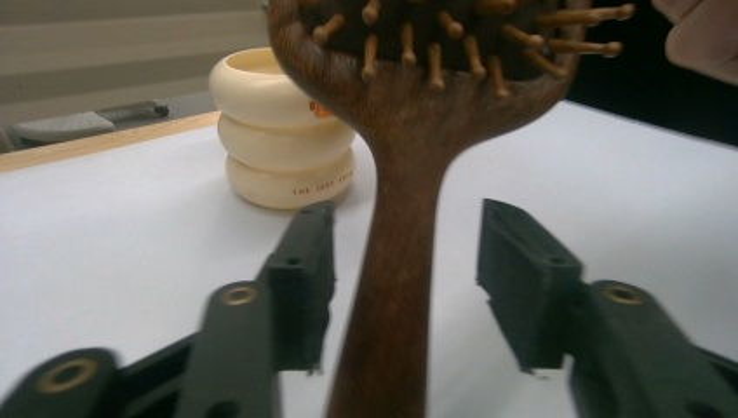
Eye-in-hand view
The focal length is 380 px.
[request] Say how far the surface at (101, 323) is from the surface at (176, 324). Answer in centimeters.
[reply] 3.9 cm
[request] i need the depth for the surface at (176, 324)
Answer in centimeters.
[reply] 19.8 cm
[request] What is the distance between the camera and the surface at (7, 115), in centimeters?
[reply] 107.3 cm
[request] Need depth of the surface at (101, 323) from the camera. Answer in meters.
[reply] 0.197 m
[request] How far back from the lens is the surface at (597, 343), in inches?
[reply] 2.5 in
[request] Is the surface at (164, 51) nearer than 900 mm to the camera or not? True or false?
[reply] False
